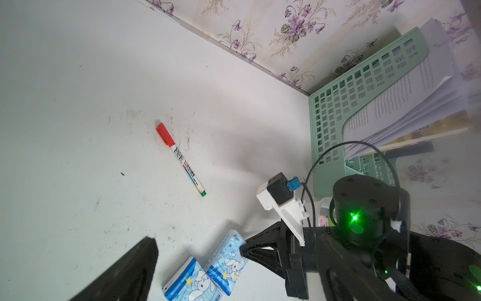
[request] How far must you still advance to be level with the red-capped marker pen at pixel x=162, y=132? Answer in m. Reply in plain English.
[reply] The forward distance from the fingertips along the gripper's axis to the red-capped marker pen at pixel x=162, y=132 is 0.213 m.
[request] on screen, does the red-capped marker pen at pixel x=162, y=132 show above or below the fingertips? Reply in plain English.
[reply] In the photo, the red-capped marker pen at pixel x=162, y=132 is above the fingertips.
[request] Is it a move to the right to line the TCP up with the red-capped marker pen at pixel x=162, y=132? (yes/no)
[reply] No.
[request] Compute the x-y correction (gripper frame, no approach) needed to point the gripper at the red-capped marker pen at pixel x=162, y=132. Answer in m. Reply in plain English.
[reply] Aligning the claw with the red-capped marker pen at pixel x=162, y=132 in the gripper's frame takes 0.130 m left and 0.022 m down.
